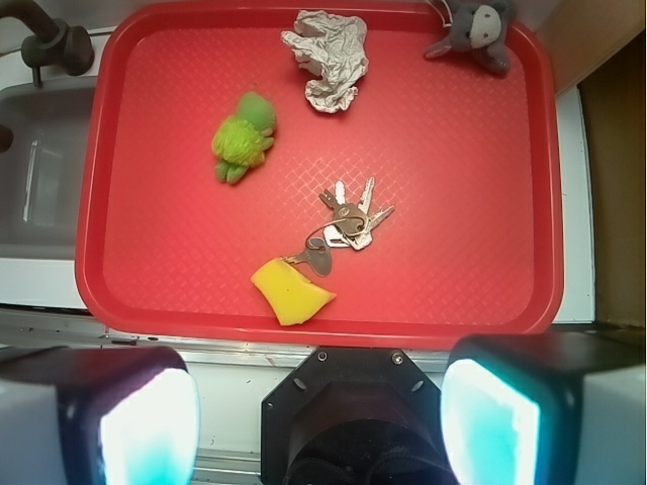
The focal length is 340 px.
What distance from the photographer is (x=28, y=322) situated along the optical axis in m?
0.312

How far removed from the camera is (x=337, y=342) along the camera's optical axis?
276 mm

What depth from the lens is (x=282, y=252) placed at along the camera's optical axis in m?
0.296

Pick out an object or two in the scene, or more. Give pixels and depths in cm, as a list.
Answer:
- green animal (243, 137): 28.8 cm
- red tray (474, 304): 29.0 cm

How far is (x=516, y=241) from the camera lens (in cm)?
29.6

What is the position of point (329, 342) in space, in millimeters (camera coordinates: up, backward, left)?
(-79, -277, -18)

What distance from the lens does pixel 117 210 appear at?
0.305 m

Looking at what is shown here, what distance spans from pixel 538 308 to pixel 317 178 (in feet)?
0.742

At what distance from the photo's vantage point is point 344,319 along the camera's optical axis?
11.45 inches

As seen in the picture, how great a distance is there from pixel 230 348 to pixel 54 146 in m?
0.275

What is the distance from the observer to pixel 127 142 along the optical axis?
309 millimetres

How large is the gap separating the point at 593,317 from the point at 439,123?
240mm

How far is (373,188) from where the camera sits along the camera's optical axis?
29.9 centimetres

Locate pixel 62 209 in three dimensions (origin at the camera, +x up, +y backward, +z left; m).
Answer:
(0.038, -0.322, 0.247)

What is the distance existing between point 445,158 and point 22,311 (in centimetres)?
44.2
